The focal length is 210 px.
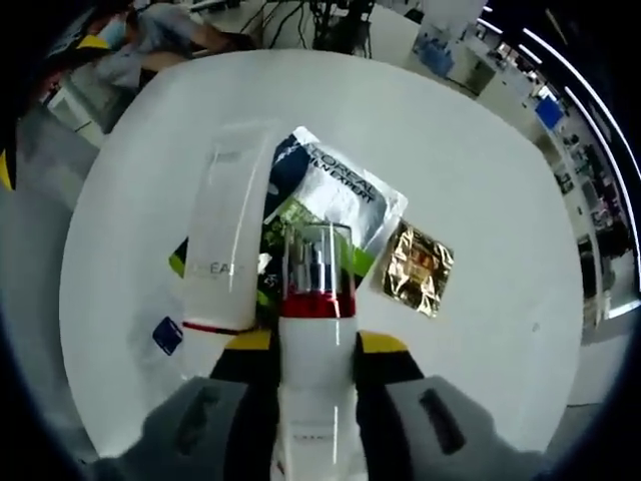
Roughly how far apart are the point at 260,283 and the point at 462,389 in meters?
0.200

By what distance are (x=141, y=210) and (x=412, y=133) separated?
11.42 inches

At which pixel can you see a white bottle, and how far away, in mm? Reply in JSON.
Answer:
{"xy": [316, 371], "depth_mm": 83}

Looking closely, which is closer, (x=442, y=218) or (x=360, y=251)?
(x=360, y=251)

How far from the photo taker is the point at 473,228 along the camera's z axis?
17.5 cm

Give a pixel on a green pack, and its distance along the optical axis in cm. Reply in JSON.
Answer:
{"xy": [268, 293], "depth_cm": 12.9}

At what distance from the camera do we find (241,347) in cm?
8.0

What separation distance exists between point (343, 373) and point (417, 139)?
237 millimetres

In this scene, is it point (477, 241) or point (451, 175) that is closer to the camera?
point (477, 241)

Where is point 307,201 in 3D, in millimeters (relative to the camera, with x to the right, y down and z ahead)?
(-8, -27, 152)

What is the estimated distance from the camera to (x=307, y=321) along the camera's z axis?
9.1 cm

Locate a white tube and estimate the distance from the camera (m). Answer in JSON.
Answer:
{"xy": [225, 235], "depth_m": 0.108}

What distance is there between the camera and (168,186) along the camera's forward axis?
0.145m

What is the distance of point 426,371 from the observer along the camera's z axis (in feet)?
0.410

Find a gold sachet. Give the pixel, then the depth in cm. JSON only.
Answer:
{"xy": [416, 269], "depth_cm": 14.9}

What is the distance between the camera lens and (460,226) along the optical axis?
172mm

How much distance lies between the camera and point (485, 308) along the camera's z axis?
0.149m

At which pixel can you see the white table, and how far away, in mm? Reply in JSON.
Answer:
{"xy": [481, 180], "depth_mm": 204}

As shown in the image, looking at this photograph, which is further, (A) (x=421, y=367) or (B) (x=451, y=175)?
(B) (x=451, y=175)

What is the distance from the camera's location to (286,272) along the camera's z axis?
0.103 metres

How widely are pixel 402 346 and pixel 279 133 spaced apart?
0.623 ft

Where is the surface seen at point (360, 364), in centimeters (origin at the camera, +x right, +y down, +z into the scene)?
(1.8, 5.6, 8.0)
